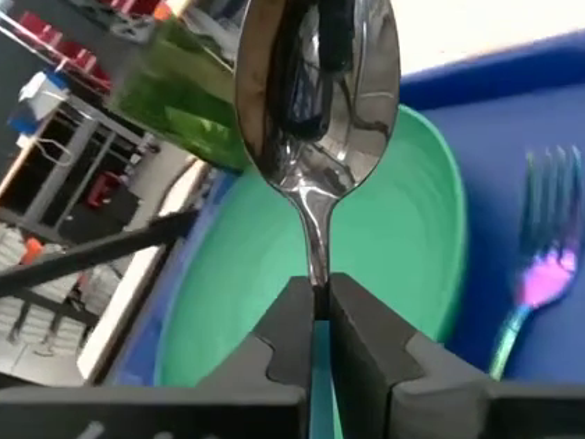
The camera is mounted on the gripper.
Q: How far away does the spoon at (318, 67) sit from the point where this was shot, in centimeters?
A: 10.3 centimeters
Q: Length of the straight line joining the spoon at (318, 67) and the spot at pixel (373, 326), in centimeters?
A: 5.9 centimeters
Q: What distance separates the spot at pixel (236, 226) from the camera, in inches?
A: 14.3 inches
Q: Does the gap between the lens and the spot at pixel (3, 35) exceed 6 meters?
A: no
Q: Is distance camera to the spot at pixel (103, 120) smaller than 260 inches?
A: yes
